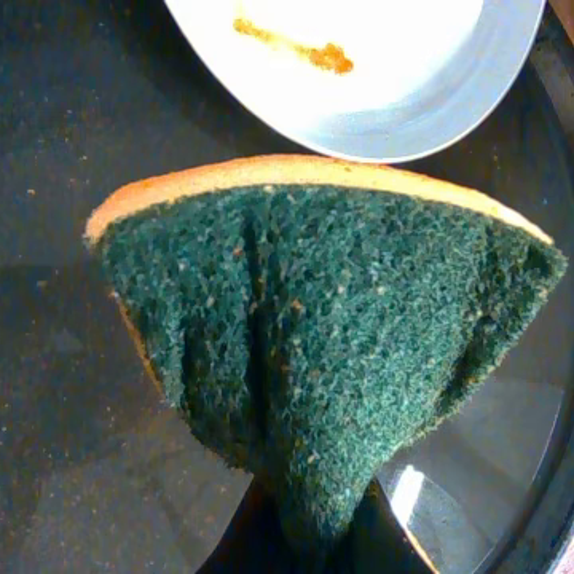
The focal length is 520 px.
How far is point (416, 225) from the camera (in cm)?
7.2
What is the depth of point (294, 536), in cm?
6.3
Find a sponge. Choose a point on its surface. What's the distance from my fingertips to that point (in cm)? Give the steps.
Where the fingertips would meet: pixel (315, 471), depth ≈ 9.5 cm
Sponge: pixel (335, 319), depth ≈ 7.1 cm
Ahead = object depth − fingertip depth = 7.1 − 9.5 = -2.4 cm
Right of the fingertips ≈ 0.3 cm
Down from the fingertips ≈ -2.9 cm
Distance = √(ahead² + right² + down²) = √((-2.4)² + 0.3² + (-2.9)²) = 3.8 cm
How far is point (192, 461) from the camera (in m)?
0.19
